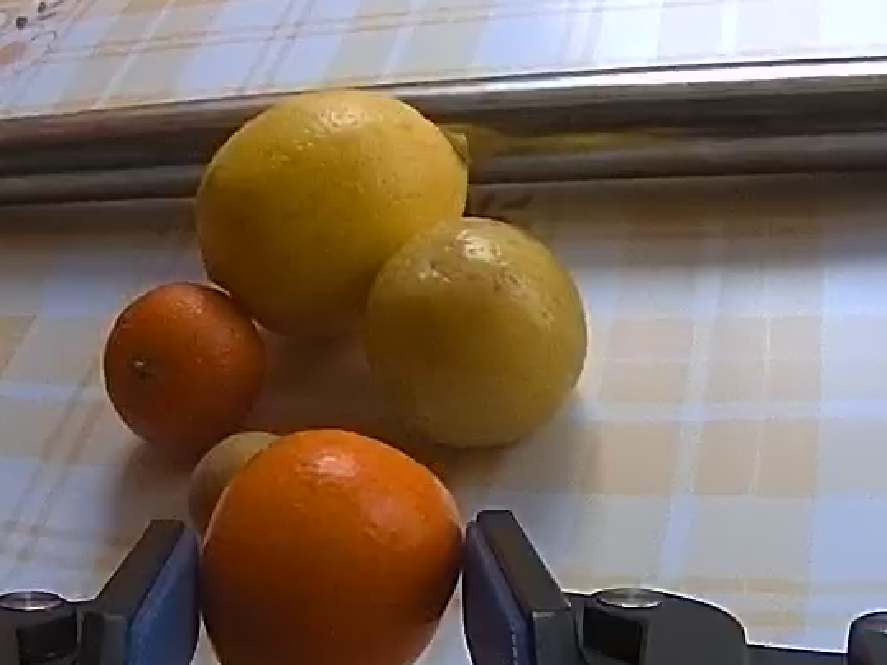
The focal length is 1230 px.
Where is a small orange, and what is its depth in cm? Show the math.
Position in the image: (326, 544)
Edges: (207, 531), (443, 610)
Size in pixels = √((443 - 207)² + (610 - 531)²) = 249 px
True size ≈ 2.8 cm
Depth = focal length × true size / size in pixels = 1230 × 2.8 / 249 = 13.8 cm
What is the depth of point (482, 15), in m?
0.391
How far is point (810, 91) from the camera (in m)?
0.271
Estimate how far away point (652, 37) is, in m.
0.353
